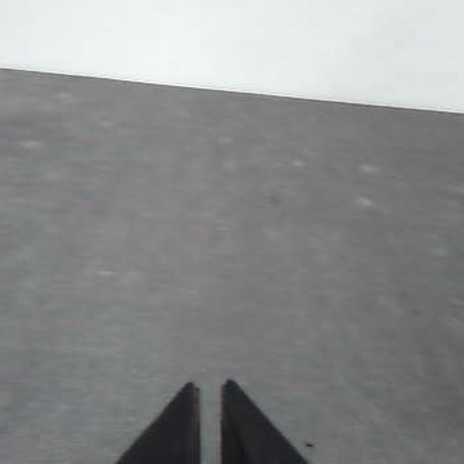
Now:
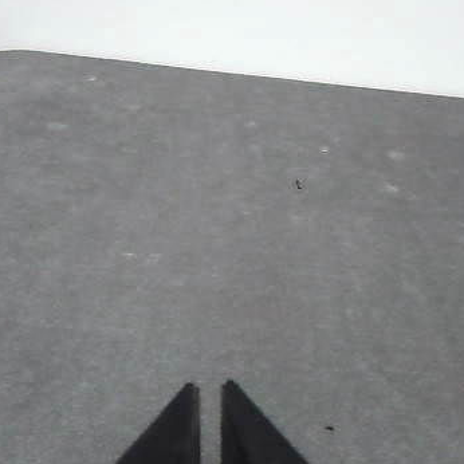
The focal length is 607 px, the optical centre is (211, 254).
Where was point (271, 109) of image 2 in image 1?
[246, 124]
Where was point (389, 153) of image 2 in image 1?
[362, 166]
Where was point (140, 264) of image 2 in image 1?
[118, 283]
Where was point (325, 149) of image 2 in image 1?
[299, 164]
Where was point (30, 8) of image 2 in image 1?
[3, 26]
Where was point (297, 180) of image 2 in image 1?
[272, 195]
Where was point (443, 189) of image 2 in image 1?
[416, 202]
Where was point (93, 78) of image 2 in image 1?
[68, 95]
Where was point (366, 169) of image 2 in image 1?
[341, 183]
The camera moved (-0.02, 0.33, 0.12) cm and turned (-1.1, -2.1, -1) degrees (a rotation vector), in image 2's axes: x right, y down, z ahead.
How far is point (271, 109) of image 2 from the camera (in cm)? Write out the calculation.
Same point in image 1: (246, 124)
Lens distortion: small
Corrected for the turn = (246, 124) rotated by (1.1, 2.1, 1) degrees = (271, 112)
Parallax in y = 112 - 109 = 3 px, too small to triangulate
Depth ≈ 63.6 cm
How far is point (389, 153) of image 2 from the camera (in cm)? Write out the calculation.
Same point in image 1: (362, 166)
Lens distortion: small
Corrected for the turn = (362, 166) rotated by (1.1, 2.1, 1) degrees = (388, 156)
Parallax in y = 156 - 153 = 3 px, too small to triangulate
Depth ≈ 56.2 cm
